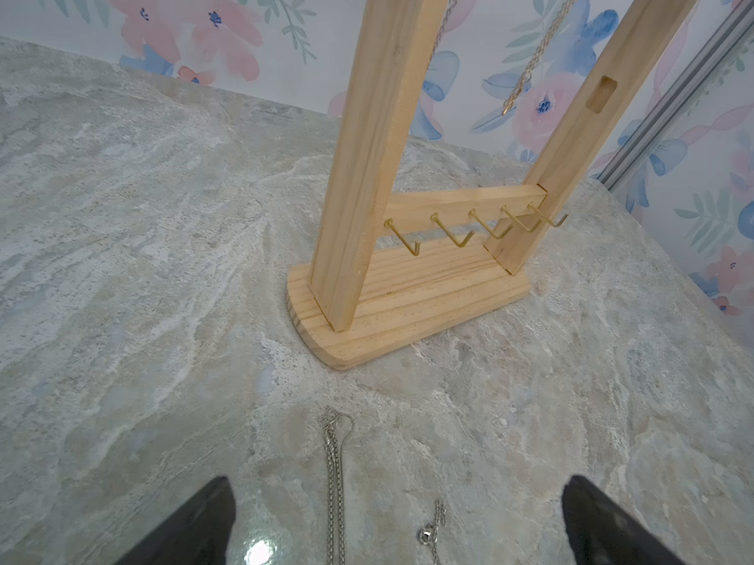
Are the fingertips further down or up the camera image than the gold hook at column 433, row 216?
down
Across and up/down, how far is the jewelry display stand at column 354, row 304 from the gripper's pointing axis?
left by 3.1 centimeters and down by 2.1 centimeters
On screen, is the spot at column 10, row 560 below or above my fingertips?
below
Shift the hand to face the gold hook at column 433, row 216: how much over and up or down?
right by 2.2 centimeters and up by 2.5 centimeters
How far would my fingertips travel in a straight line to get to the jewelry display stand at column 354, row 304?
14.4 centimeters
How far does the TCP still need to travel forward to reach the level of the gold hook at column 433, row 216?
17.0 centimeters
